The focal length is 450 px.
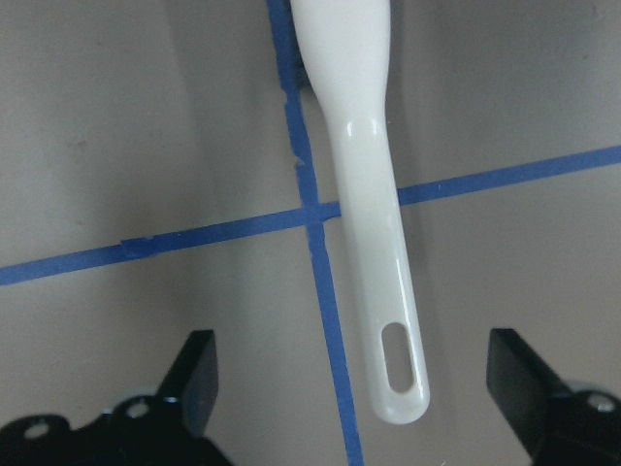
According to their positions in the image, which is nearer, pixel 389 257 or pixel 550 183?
pixel 389 257

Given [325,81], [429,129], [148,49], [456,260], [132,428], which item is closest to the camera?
[132,428]

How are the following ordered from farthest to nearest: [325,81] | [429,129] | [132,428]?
[429,129]
[325,81]
[132,428]

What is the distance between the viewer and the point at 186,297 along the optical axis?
0.252m

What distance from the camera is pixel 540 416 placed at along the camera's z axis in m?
0.106

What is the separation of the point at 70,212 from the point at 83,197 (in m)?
0.011

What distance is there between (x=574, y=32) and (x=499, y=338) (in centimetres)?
18.8

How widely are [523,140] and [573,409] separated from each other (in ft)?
0.597

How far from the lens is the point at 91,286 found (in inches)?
9.62

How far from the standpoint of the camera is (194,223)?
0.241 meters

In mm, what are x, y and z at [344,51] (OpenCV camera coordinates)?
(10, -68, 172)

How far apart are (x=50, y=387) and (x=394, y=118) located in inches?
9.58

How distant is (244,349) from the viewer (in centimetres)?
26.3

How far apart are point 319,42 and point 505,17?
4.61 inches

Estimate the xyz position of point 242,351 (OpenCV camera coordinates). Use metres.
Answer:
(-0.044, 0.070, 0.264)

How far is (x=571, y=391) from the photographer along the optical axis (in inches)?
4.10

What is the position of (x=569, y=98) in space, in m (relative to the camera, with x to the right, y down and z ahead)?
(0.136, -0.072, 0.245)

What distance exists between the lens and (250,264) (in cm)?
25.0

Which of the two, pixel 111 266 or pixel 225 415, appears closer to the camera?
pixel 111 266

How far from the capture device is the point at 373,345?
0.592ft

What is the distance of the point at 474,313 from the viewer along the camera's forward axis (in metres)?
0.274

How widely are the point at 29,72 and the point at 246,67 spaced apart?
0.335ft

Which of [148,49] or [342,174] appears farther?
[148,49]
